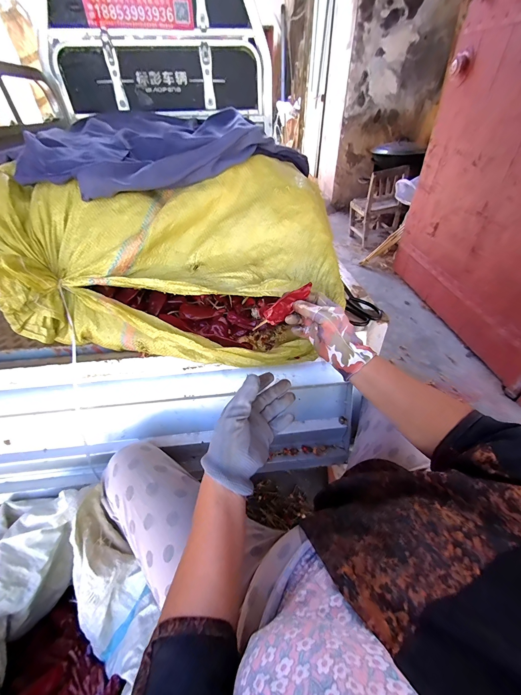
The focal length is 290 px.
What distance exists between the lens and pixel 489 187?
4.122ft

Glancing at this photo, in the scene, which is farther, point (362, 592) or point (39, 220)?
point (39, 220)

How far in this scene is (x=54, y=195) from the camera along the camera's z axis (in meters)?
0.501

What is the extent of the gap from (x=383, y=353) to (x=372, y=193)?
5.158 ft

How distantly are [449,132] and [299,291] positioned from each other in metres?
1.663

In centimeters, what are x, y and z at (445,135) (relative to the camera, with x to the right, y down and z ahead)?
(94.8, -108.3, 146.1)

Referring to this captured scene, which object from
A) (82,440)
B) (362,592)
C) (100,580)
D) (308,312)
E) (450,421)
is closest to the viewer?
(362,592)

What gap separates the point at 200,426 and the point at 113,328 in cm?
26.8

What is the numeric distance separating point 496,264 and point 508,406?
0.619 metres

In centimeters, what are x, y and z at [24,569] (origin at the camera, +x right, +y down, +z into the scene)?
(-45.8, 43.0, 55.3)

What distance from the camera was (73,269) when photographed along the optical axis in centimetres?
50.4

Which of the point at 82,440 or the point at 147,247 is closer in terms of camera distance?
the point at 147,247

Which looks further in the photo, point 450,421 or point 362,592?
point 450,421

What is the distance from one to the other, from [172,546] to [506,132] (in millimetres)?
1708

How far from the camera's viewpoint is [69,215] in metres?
0.496

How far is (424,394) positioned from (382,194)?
2425mm

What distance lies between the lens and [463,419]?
13.81 inches

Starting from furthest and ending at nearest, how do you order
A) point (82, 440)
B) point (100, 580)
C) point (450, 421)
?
point (82, 440) > point (100, 580) > point (450, 421)

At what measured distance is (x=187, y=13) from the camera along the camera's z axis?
1.125 metres

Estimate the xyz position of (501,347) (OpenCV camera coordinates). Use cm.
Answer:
(106.5, 0.1, 126.1)

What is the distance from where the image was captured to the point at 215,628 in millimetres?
259

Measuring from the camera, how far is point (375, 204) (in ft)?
8.082

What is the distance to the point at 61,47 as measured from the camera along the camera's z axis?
45.74 inches
